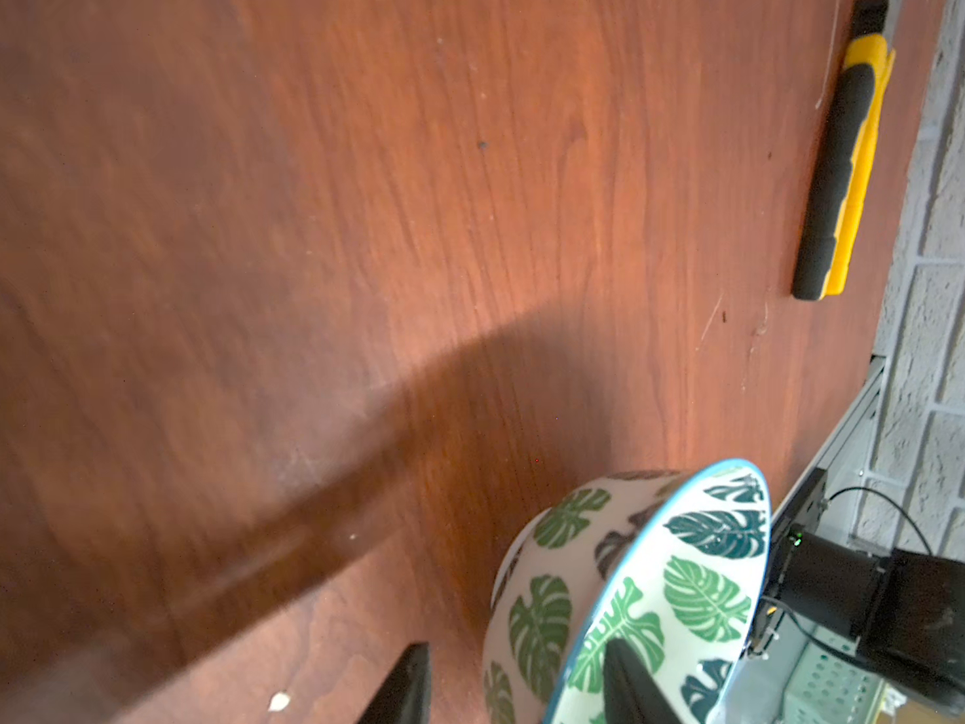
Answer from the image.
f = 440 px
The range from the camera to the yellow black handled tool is 24.3 cm.
